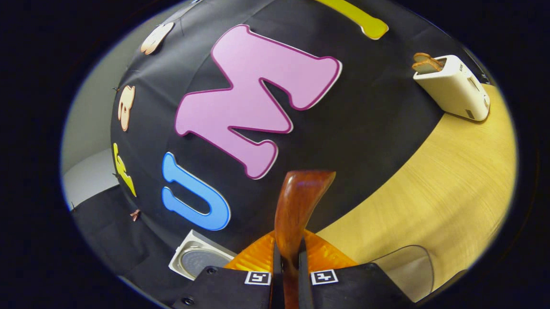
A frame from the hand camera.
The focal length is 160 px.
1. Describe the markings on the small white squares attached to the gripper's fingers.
They carry black-and-white blocky patterns that look like fiducial markers.
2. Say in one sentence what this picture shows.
It shows a wide-angle view from a gripper holding a reddish-brown object, with colourful letters on a black covering and a light wooden surface beyond it.
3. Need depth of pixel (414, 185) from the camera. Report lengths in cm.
about 27.6cm
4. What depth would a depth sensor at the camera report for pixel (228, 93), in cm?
about 30.6cm
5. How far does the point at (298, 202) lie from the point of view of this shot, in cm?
about 8.3cm
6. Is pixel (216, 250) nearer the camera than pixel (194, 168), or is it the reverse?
pixel (216, 250)
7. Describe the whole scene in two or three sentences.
A gripper holds a reddish-brown, polished-looking object in front of a light wooden surface and a black covering. Large colourful letters, including a pink M and a blue U, lie on the black covering. A white toaster-like object with brown slices sticking out of the top stands on the wooden surface.
